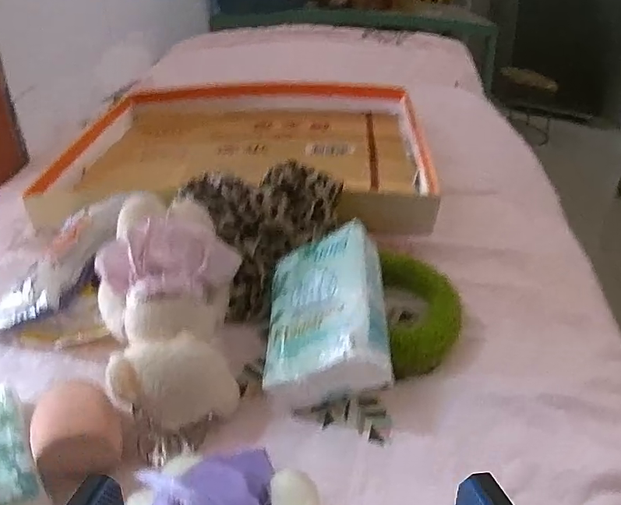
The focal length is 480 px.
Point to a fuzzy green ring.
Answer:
[433, 318]

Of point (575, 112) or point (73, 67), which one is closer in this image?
point (73, 67)

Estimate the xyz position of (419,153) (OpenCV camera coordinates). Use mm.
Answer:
(86, -81, 372)

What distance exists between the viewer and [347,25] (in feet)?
4.243

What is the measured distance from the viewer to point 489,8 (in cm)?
218.5

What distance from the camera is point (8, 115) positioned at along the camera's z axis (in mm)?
441

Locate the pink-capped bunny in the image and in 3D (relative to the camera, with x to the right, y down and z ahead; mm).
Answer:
[162,330], at (-62, 32, 193)

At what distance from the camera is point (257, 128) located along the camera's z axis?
1.517 feet

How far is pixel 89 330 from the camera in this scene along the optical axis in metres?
0.237

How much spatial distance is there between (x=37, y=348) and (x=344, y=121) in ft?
1.174

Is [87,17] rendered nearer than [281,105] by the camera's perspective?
No

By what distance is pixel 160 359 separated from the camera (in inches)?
7.29

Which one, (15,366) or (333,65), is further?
(333,65)

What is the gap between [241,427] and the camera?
0.201m

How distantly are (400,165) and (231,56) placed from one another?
1.621 ft

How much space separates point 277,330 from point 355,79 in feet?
1.660

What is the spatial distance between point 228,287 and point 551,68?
2.426 metres

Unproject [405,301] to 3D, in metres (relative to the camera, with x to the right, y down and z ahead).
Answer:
(0.053, 0.026, 0.266)

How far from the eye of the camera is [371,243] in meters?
0.232
